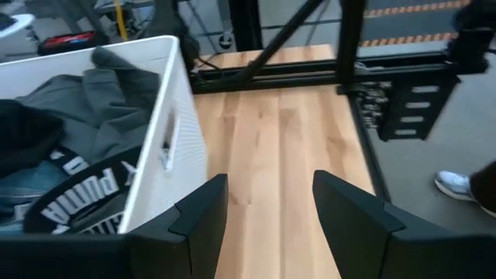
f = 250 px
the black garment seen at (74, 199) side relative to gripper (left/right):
left
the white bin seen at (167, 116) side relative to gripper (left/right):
left
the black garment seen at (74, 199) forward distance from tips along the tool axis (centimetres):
15.1
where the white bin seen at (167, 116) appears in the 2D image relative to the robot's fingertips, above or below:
above
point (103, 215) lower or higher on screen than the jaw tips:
lower
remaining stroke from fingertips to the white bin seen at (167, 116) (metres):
0.178
